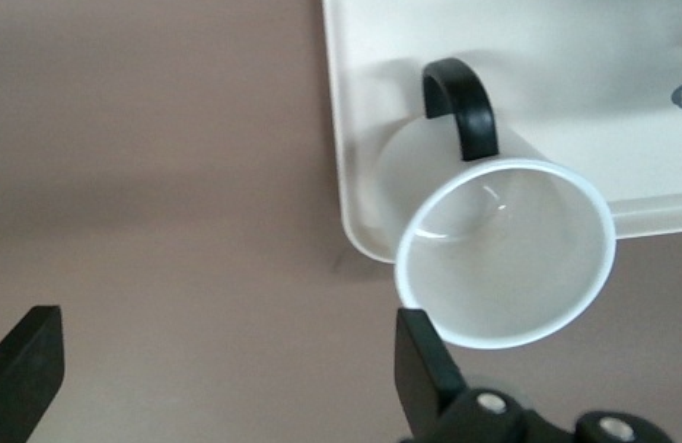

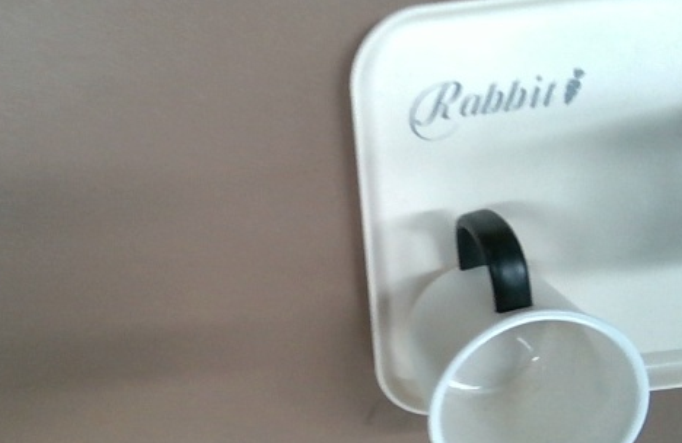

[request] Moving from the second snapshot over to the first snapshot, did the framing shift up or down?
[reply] Down.
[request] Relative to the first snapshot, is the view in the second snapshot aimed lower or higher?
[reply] Higher.
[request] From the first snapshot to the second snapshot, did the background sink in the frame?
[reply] Yes.
